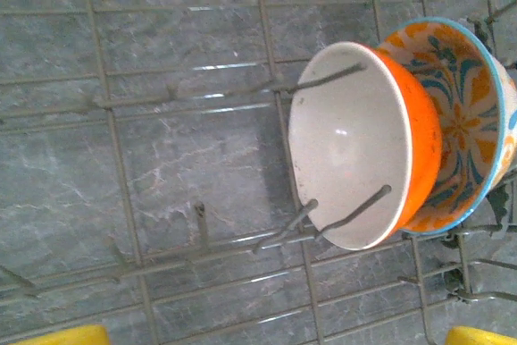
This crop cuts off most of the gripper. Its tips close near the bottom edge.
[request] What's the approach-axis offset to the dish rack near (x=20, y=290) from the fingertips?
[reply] Measured along the approach axis, the fingertips are short of the dish rack near (x=20, y=290) by 4.5 inches.
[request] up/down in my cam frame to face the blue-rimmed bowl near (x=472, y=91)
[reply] In this camera frame, the fingers aim at the blue-rimmed bowl near (x=472, y=91) once they move up.
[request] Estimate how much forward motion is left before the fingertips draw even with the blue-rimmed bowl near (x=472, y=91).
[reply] Along where the gripper points, the separation between its tips and the blue-rimmed bowl near (x=472, y=91) is 5.9 inches.
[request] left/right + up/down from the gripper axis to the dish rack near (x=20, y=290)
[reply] In the end effector's frame, pointing the fingers straight at the dish rack near (x=20, y=290) calls for a shift of 6.7 inches left and 2.9 inches down.
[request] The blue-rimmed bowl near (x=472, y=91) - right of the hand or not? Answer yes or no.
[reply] Yes
